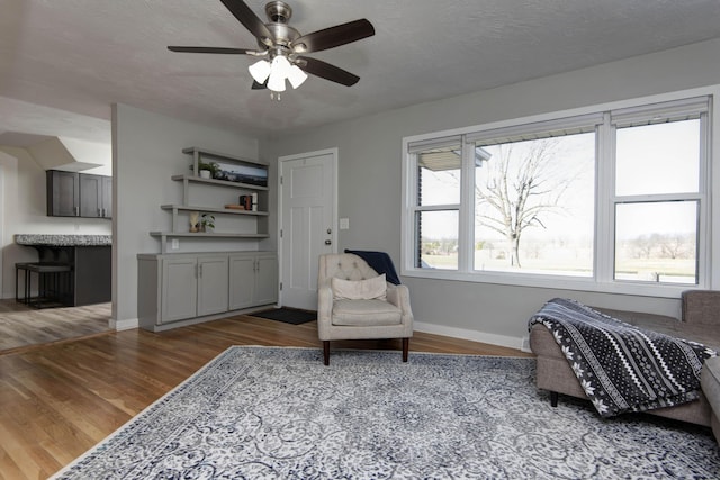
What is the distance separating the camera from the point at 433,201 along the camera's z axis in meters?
3.90

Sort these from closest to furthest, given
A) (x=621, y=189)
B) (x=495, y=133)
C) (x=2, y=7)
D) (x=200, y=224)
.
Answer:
(x=2, y=7) < (x=621, y=189) < (x=495, y=133) < (x=200, y=224)

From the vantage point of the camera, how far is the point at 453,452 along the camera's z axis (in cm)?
169

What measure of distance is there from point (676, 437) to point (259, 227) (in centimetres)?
483

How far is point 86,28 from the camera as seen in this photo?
8.07 ft

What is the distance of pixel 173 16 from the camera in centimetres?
232

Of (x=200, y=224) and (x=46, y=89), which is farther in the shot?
(x=200, y=224)

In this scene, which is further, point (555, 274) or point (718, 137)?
point (555, 274)

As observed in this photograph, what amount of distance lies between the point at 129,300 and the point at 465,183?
12.4ft

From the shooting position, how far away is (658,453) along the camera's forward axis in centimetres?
170

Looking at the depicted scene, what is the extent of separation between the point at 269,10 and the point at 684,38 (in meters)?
2.83

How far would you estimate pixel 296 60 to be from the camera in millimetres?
2193

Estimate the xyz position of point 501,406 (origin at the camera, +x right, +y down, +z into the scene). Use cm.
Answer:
(84, 99, 215)

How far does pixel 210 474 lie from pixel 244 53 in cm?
211

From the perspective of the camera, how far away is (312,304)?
189 inches

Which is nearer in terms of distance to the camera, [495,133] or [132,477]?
[132,477]

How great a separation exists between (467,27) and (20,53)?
10.9 feet

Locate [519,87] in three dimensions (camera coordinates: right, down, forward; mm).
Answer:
(1449, -1392, 3307)

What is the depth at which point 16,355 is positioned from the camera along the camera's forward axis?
118 inches

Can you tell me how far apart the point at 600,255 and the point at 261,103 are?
351 cm

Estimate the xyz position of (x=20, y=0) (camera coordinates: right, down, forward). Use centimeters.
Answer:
(-202, -142, 216)

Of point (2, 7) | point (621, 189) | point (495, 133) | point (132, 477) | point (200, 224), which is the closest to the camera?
point (132, 477)

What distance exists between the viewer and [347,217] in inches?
174
